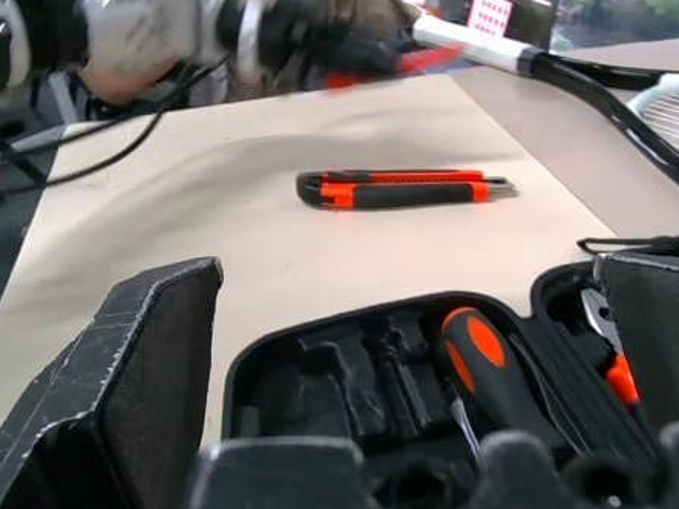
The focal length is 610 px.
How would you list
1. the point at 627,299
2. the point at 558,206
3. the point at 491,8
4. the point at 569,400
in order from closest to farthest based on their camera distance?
the point at 627,299, the point at 569,400, the point at 558,206, the point at 491,8

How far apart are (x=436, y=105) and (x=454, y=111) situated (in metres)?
0.02

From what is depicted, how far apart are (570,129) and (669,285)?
0.47 metres

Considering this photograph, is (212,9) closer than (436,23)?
Yes

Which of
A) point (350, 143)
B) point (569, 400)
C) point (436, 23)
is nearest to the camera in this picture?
point (569, 400)

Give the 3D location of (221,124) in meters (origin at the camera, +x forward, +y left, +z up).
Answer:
(0.566, 0.107, 0.121)

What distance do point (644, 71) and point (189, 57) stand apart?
1.321ft

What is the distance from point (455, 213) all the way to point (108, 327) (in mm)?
361

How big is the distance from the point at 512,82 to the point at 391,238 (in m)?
0.31

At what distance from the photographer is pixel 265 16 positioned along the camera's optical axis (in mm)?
411

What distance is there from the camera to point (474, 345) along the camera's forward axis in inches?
10.49

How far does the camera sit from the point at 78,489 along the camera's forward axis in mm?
60

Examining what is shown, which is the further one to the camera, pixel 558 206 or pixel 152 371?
pixel 558 206

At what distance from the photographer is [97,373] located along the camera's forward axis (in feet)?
0.21

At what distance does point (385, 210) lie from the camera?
0.42 metres

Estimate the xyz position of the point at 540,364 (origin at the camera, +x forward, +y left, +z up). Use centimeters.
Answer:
(25.9, -8.8, -4.8)

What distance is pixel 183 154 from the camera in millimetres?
516

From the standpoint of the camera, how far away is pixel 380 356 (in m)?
0.28

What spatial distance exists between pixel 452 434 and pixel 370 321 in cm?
6.8

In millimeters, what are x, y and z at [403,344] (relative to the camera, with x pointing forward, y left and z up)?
(280, -31, -41)

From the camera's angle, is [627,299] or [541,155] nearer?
[627,299]

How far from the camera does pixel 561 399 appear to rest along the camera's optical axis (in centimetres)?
24.3

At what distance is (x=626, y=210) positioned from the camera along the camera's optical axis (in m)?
0.39
